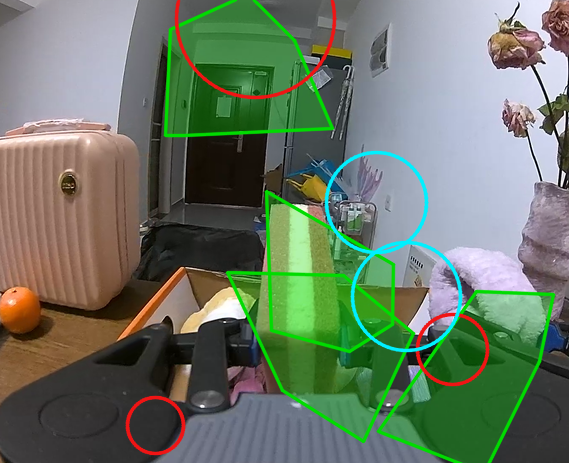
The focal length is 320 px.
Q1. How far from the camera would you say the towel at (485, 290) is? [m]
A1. Somewhere near 0.15 metres.

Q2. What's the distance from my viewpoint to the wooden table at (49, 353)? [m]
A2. Maybe 0.27 metres.

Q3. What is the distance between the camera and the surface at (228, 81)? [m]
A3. Approximately 4.24 metres.

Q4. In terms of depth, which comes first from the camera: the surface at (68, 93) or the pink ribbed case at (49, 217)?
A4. The pink ribbed case at (49, 217), I think.

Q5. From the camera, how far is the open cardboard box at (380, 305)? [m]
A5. That's 0.39 metres.

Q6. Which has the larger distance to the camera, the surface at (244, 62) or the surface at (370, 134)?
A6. That would be the surface at (244, 62).

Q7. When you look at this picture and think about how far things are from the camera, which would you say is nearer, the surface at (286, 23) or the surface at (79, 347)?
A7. The surface at (79, 347) is closer to the camera.

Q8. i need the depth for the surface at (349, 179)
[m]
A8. Its depth is about 2.65 metres.

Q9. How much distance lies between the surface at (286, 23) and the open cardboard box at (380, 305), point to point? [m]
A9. The distance is about 4.38 metres.

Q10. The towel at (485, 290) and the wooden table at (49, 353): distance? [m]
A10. Around 0.42 metres, point to point.

